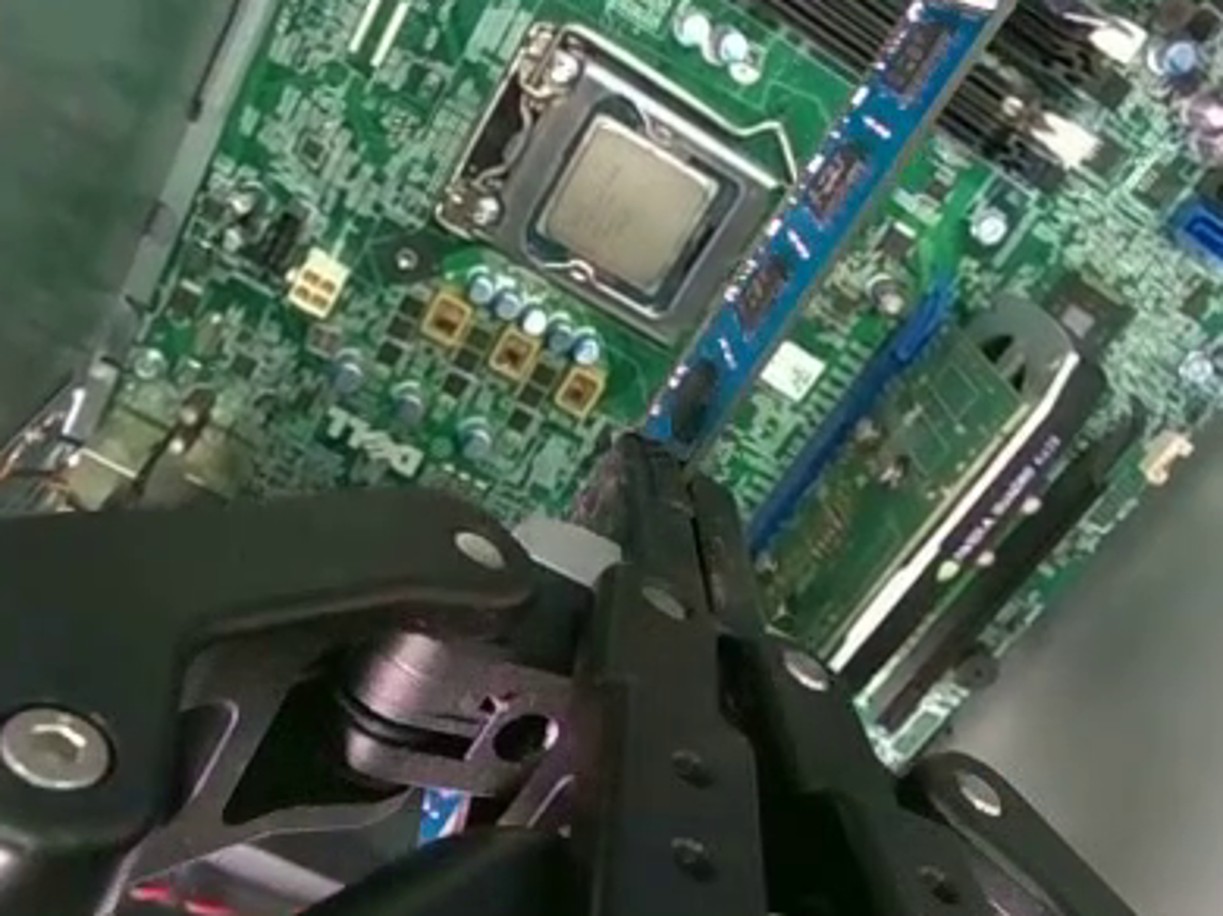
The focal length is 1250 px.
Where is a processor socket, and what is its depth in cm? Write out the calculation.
Location: (622, 189)
Endpoints: (565, 281), (671, 82)
Size in the image = sqrt((671 - 565)^2 + (281 - 82)^2) = 225 px
Physical size ≈ 4.9 cm
Depth = focal length * physical size / size in the image = 1250 * 4.9 / 225 = 27.2 cm
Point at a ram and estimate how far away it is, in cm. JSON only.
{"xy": [873, 130], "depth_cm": 17.3}
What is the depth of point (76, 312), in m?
0.28
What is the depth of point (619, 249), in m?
0.29
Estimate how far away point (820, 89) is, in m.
0.28
